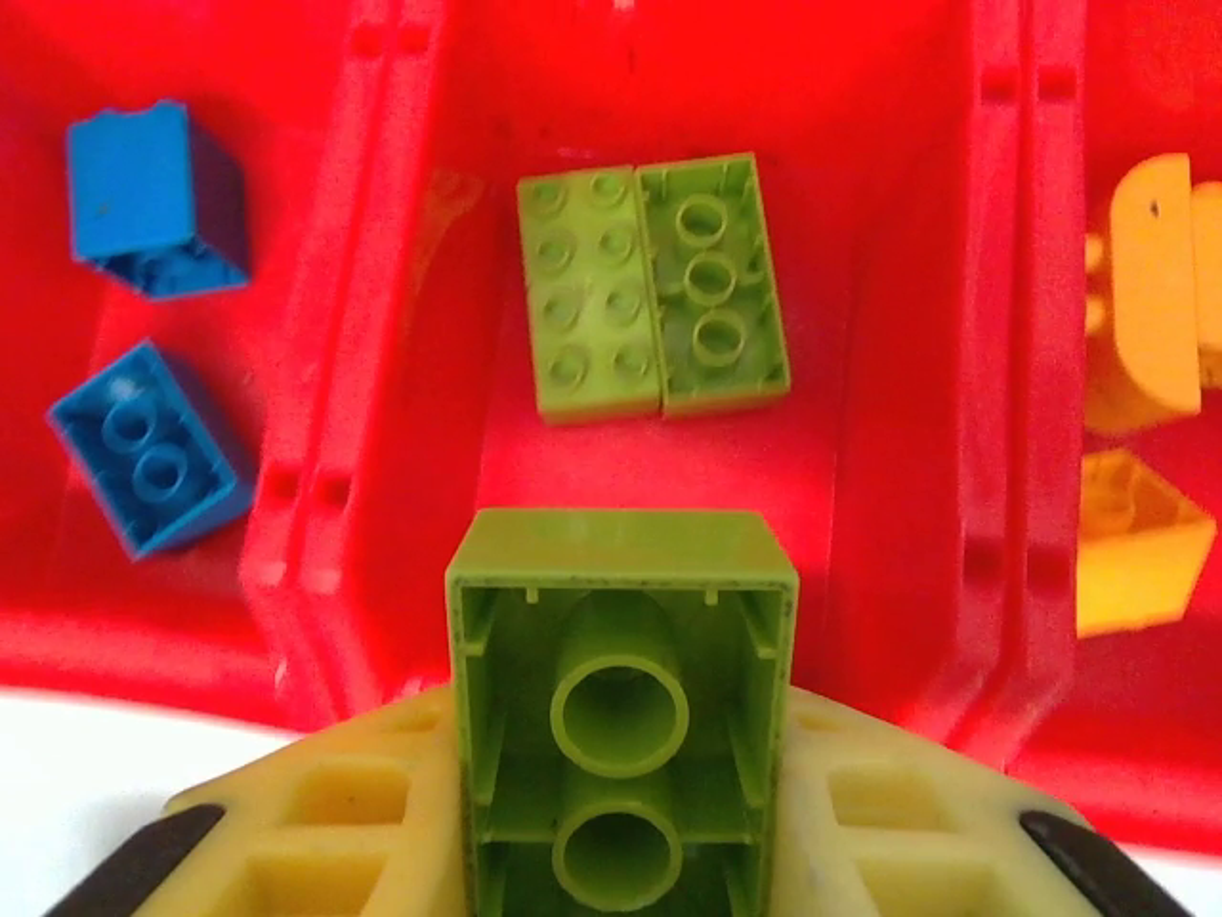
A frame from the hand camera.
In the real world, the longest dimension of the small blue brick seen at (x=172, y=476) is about 2.0 inches.
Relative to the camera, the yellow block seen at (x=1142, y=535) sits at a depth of 6.7 inches.
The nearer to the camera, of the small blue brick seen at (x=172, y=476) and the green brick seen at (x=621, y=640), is the green brick.
